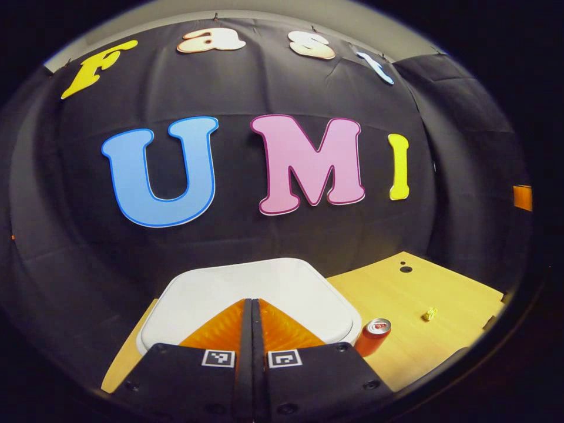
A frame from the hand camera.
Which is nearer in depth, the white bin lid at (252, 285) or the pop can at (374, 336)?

The white bin lid.

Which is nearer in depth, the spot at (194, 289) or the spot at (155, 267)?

The spot at (194, 289).

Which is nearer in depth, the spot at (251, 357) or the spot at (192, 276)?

The spot at (251, 357).

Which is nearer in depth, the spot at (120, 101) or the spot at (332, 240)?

The spot at (120, 101).

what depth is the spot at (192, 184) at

0.416 m.

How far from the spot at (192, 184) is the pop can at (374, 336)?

0.566 m.

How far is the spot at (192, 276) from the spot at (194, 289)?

0.048 m.

